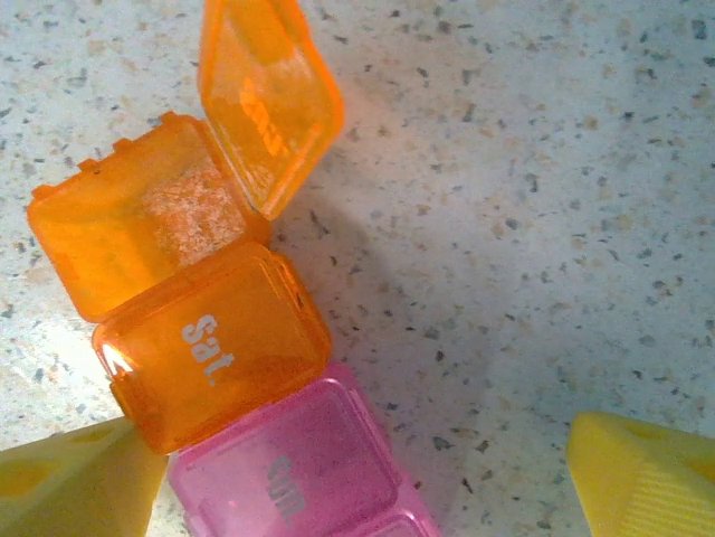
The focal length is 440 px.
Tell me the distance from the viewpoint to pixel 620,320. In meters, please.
0.103 meters
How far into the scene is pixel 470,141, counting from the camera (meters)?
0.102 meters
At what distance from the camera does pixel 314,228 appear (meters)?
0.104 meters
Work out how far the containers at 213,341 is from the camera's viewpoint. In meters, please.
0.082 meters
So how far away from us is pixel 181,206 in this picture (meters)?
0.086 meters
